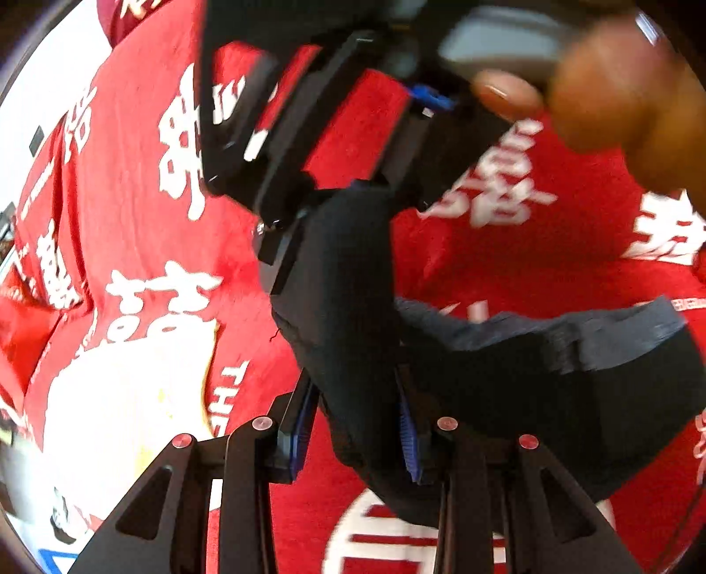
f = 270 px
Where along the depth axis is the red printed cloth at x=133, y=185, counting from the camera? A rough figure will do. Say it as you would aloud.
Thirty-five centimetres.
